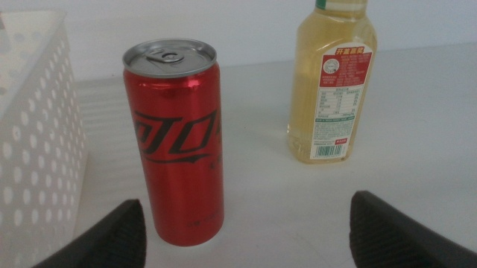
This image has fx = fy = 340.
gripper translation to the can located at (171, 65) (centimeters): 4.1 left, 3.7 up, 8.6 forward
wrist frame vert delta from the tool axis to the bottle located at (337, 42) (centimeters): 4.0 up
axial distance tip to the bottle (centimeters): 17.4
